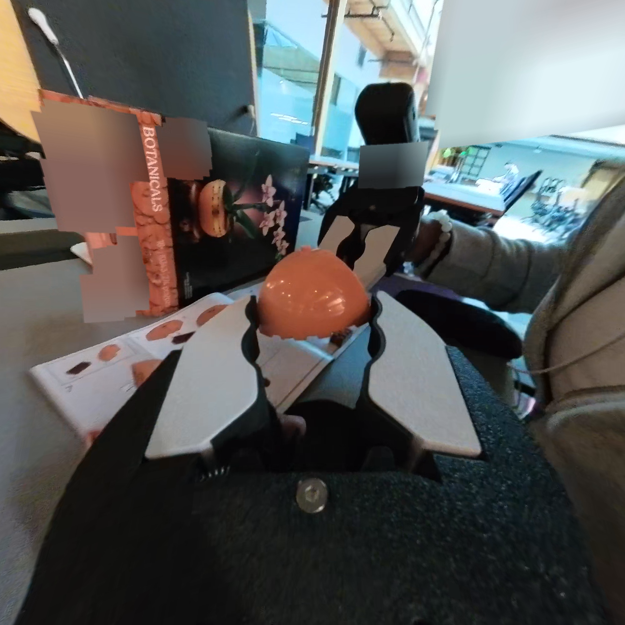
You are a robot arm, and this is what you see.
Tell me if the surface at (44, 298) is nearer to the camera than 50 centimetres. Yes
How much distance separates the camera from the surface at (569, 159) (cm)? I'd say 464.5 centimetres.
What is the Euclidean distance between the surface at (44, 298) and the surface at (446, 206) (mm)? Close to 1987 millimetres.
